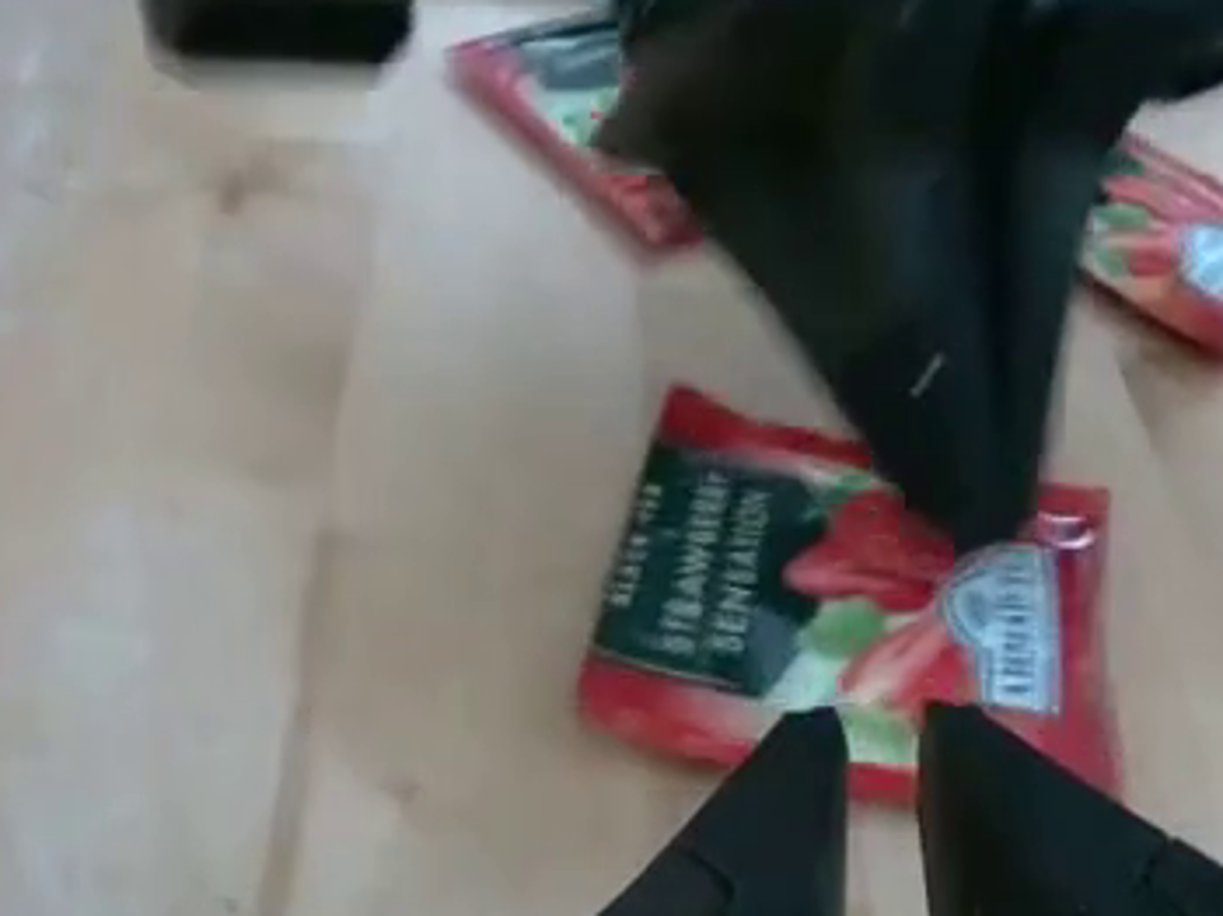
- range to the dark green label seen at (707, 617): 6 in
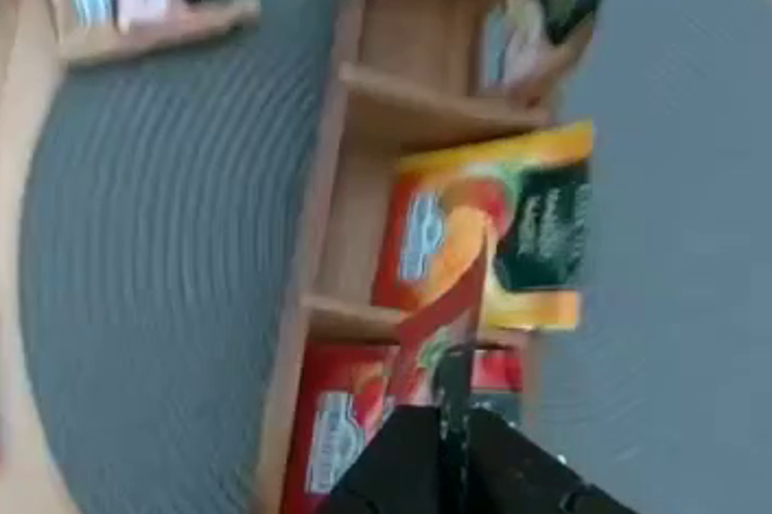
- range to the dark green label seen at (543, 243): 9 in
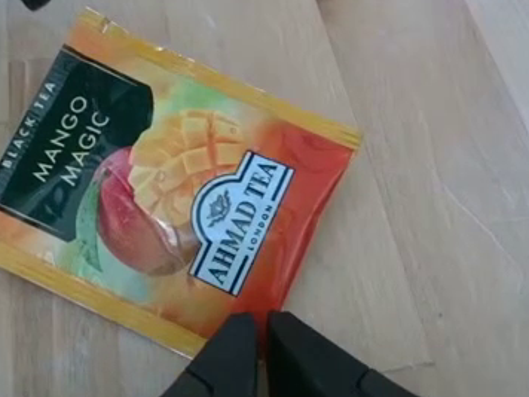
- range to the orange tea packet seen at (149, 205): 4 in
